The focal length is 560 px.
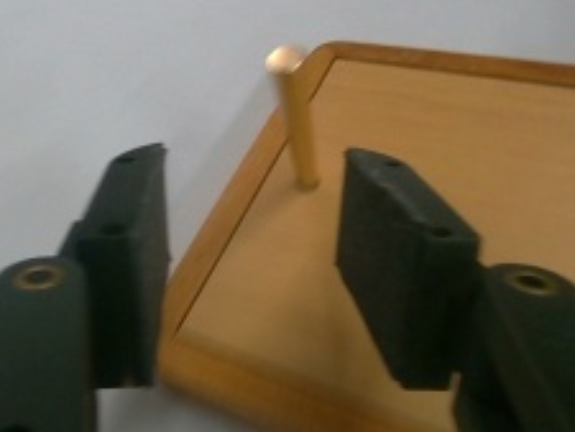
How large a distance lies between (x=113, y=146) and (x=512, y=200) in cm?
11.7

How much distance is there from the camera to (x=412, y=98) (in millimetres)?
196

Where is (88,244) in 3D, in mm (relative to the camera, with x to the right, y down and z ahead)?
(-29, 4, 77)

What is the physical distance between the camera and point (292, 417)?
12.8 cm

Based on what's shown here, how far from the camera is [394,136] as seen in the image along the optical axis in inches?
7.29

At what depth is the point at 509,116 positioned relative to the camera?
0.629 ft

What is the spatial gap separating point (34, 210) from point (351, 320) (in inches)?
3.48

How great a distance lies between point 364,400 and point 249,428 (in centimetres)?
3.1

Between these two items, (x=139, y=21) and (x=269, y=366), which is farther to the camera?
(x=139, y=21)

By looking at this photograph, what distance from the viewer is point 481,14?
0.818 ft

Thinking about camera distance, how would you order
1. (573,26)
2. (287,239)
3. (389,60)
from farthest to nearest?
1. (573,26)
2. (389,60)
3. (287,239)

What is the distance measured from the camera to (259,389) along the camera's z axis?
129mm

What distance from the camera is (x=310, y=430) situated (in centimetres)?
12.6

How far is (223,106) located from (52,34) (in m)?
0.060

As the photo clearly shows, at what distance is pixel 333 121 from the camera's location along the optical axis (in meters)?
0.188

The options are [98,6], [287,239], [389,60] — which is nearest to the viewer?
[287,239]

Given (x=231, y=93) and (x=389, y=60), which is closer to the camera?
(x=231, y=93)

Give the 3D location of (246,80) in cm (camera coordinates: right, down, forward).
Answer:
(-1.4, -4.7, 19.0)

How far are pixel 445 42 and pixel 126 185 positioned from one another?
179mm

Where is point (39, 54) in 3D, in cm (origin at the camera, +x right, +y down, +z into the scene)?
(-7.8, -5.1, 16.6)

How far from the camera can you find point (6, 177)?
0.476ft

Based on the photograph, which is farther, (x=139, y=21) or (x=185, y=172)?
(x=139, y=21)
